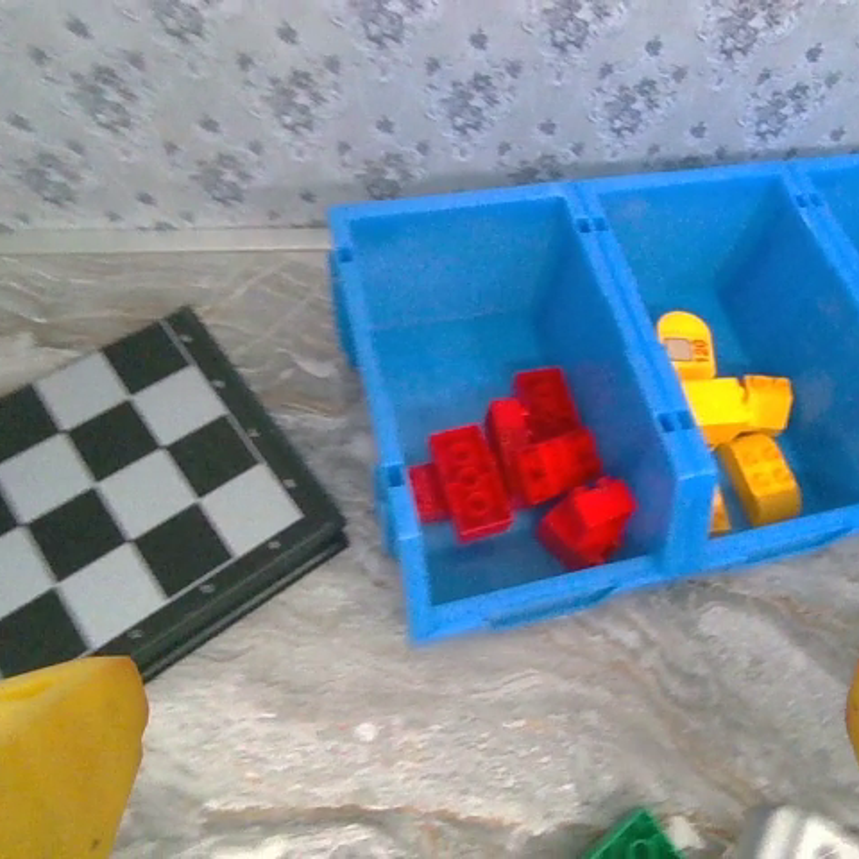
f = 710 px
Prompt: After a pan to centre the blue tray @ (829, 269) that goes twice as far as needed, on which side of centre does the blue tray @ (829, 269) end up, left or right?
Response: Left.

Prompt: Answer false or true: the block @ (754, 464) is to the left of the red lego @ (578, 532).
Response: False.

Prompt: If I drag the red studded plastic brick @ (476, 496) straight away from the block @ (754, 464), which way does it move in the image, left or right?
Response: Left.

